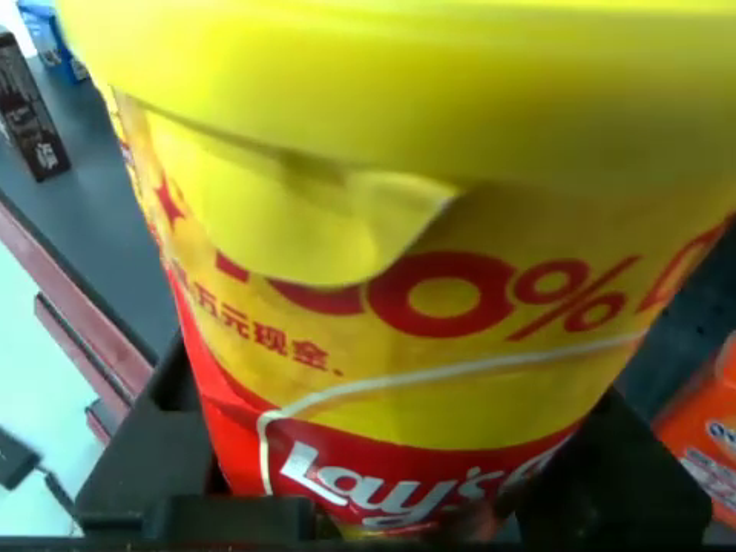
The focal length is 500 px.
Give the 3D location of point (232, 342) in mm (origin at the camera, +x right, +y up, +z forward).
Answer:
(-15, -8, 56)

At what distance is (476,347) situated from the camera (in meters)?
0.051

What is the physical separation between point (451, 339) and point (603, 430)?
50 mm

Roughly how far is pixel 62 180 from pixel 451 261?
54.5cm

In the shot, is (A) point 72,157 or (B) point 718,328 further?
(A) point 72,157

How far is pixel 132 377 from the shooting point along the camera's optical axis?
36.8 cm

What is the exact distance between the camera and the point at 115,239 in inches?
16.63

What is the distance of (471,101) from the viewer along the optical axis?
36 millimetres

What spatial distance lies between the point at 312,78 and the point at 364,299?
0.020m

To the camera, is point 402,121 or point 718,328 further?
point 718,328

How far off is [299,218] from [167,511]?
1.86 inches

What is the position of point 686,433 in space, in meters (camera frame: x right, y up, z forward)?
(0.158, -0.078, 0.259)

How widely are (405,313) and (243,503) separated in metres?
0.039

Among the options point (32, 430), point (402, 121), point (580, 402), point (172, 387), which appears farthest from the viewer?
point (32, 430)

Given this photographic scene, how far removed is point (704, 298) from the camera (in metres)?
0.334

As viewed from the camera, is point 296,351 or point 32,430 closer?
point 296,351

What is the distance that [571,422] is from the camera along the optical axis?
0.220 feet

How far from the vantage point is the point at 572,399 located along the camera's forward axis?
62 mm

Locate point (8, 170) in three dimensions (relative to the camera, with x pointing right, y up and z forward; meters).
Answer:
(-0.375, 0.110, 0.493)

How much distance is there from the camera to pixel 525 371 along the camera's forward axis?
0.179ft

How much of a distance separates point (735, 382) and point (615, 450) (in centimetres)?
19.1

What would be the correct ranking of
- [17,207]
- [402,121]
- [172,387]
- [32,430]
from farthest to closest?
[32,430]
[17,207]
[172,387]
[402,121]

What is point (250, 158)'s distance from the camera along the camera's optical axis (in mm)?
41
